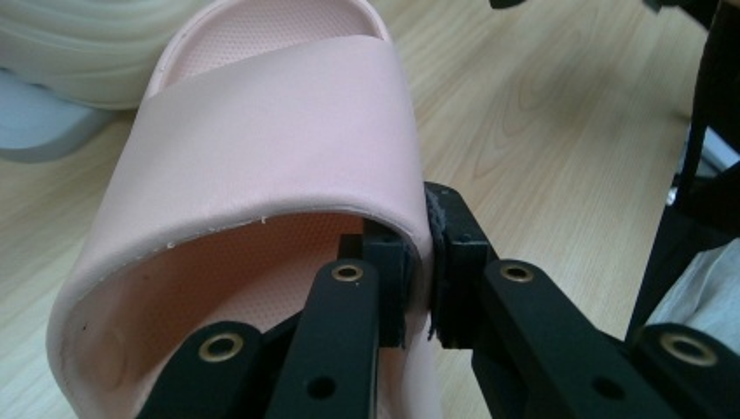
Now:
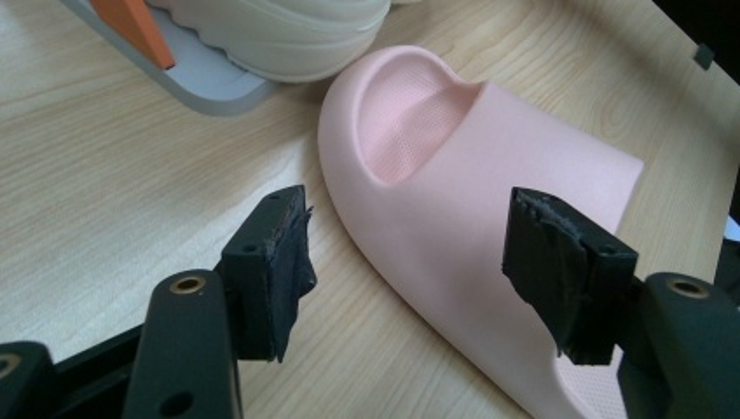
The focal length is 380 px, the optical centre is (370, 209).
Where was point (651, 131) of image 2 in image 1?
[584, 95]
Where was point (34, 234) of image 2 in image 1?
out of view
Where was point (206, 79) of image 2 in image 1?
[21, 121]
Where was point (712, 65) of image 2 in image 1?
[664, 7]
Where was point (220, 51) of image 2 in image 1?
[41, 87]
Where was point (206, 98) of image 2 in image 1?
[20, 142]
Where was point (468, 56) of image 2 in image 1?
hidden
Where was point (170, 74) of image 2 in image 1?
out of view
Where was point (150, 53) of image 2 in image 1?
out of view
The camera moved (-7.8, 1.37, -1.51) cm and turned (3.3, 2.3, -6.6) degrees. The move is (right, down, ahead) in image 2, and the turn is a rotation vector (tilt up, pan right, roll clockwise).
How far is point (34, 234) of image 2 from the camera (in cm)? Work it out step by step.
Match in image 1: out of view, so can't triangulate
Depth ~ 13.7 cm
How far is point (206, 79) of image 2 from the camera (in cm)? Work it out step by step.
Match in image 1: (21, 121)
Lens distortion: small
Corrected for the turn = (21, 121) rotated by (-3.3, -2.3, 6.6) degrees = (9, 100)
Shift in x = 9 - 206 = -197 px
Pixels from centre = 9 - 370 = -361 px
Depth = (focal length * move right - pixels from centre * move ahead) / shift = (380 * (-7.8) - (-361) * (-1.51)) / (-197) = (-2964 - 545.11) / (-197) = -3509.11 / (-197) = 17.8 cm
